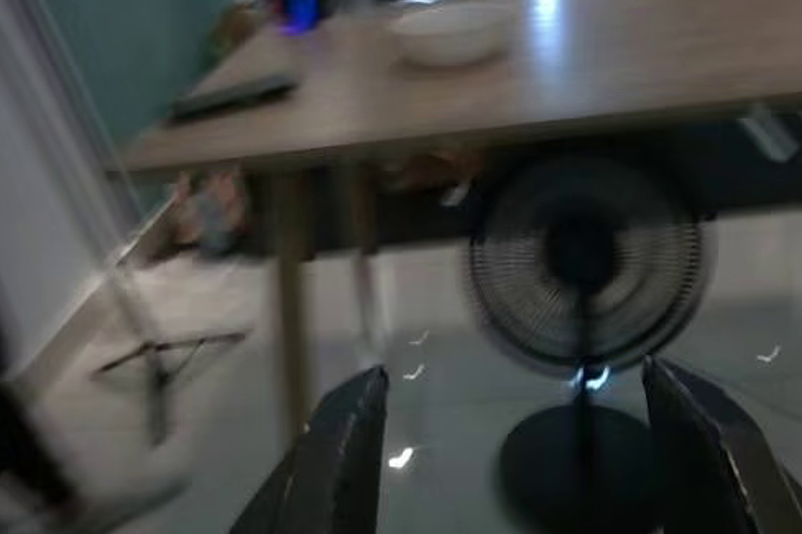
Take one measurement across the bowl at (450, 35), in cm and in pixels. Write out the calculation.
Actual size ≈ 14.6 cm
Edges: (393, 35), (510, 35)
Size in pixels = 510 - 393 = 117 px
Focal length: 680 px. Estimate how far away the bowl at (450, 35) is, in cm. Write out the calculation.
Depth = focal length × actual size / size in pixels = 680 × 14.6 / 117 = 84.9 cm
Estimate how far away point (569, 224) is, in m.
0.917
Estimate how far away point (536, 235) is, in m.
0.922
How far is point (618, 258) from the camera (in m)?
0.925
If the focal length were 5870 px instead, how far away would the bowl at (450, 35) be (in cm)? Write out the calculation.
Depth = focal length × actual size / size in pixels = 5870 × 14.6 / 117 = 732.5 cm
